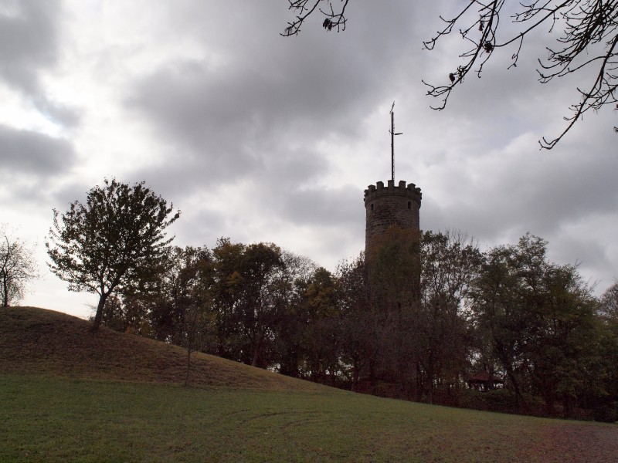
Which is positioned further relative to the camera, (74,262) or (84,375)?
(74,262)

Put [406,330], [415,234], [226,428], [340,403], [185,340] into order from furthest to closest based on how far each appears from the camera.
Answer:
1. [415,234]
2. [406,330]
3. [185,340]
4. [340,403]
5. [226,428]

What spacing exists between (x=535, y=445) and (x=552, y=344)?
22564 millimetres

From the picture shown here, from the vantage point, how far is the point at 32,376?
17641 mm

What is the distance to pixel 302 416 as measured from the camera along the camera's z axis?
14.2m

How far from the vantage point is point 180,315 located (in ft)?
127

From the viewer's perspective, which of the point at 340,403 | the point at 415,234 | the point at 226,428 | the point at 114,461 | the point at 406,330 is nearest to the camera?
the point at 114,461

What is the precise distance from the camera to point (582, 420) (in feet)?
95.1

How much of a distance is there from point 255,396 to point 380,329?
13880 mm

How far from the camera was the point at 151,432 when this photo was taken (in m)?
10.0

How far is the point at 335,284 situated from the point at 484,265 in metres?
13.0

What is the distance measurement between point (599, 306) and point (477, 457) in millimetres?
27456

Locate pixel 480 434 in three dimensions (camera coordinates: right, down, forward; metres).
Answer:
(4.94, 5.88, 12.80)

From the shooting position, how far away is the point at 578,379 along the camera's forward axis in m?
29.0

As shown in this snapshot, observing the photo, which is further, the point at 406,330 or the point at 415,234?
the point at 415,234

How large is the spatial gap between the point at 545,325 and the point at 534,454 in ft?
80.1

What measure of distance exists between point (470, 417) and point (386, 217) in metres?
24.8

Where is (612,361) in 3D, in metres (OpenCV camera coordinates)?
(20.58, 8.81, 30.02)

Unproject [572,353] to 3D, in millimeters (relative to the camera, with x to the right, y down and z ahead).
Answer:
(17796, 8208, 29906)

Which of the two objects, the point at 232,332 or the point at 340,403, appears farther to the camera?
the point at 232,332

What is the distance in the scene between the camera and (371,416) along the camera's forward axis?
15.4 meters

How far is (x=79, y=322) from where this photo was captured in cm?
2652

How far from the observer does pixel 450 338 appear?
2900 centimetres
